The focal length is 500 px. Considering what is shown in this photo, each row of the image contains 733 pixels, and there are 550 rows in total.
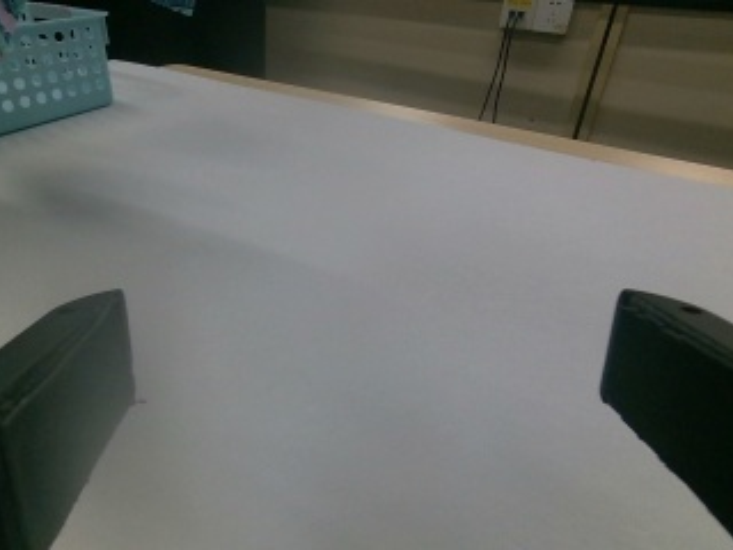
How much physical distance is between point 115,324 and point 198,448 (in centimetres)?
10.9

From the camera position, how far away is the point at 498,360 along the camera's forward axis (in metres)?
0.220

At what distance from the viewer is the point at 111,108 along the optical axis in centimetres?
47.1

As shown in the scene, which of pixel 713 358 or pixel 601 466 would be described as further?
pixel 601 466

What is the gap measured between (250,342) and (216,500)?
0.074 meters

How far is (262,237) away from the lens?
289 millimetres

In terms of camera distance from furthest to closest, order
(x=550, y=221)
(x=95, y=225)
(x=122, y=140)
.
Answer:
(x=122, y=140), (x=550, y=221), (x=95, y=225)

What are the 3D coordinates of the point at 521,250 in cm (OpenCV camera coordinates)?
(8.8, -1.4, 29.5)

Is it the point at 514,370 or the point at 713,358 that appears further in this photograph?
the point at 514,370

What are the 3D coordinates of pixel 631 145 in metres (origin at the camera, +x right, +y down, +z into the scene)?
(0.710, -0.350, 1.412)

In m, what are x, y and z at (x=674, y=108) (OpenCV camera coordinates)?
(0.773, -0.420, 1.327)

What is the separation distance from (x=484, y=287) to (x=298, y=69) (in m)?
1.630

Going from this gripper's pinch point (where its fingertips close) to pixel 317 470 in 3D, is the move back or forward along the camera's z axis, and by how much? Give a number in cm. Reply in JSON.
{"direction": "forward", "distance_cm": 5.7}

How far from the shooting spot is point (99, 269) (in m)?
0.252

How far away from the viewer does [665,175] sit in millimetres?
389

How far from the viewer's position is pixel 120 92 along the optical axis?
1.687ft

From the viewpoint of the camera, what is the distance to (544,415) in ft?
0.647

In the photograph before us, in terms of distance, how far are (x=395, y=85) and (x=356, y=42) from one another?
18.5 cm

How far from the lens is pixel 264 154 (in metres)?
0.392

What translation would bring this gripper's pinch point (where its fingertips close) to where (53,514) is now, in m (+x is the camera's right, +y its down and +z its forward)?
(-0.039, 0.025, -0.052)

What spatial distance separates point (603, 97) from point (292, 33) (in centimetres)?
97.6

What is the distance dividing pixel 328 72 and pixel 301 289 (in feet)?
5.160

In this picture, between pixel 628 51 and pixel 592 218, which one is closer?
pixel 592 218

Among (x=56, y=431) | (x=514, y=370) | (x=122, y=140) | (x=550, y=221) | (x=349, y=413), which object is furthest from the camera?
(x=122, y=140)

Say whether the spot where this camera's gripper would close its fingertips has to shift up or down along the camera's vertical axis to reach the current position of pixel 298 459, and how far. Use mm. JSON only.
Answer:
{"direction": "down", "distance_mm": 58}

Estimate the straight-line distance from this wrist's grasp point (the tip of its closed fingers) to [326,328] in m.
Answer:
0.117

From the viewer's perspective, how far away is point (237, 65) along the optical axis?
1313 mm
